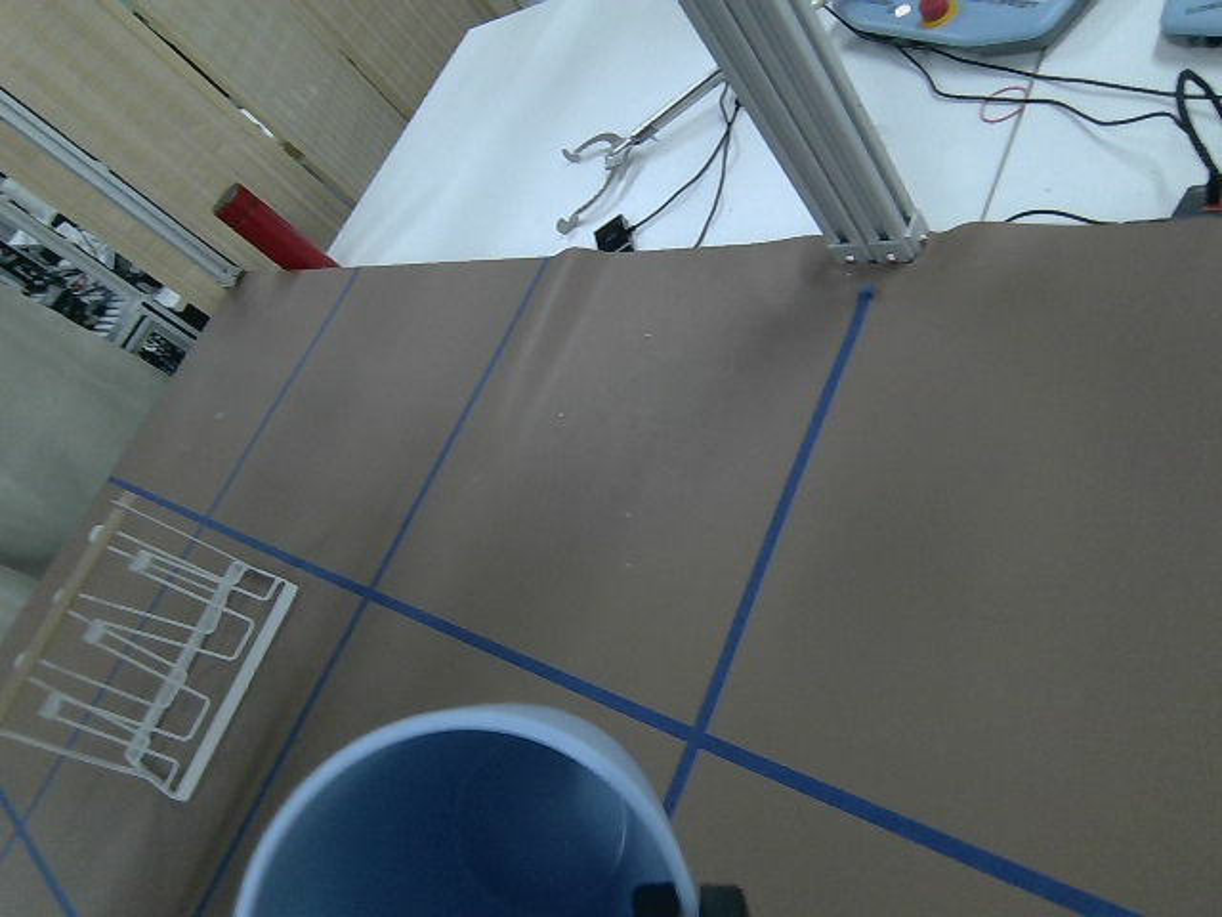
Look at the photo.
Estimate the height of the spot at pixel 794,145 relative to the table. Roughly 0.127 metres
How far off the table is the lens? Roughly 0.487 metres
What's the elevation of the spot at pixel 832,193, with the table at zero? Roughly 0.081 metres
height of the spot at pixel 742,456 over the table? Roughly 0.000 metres
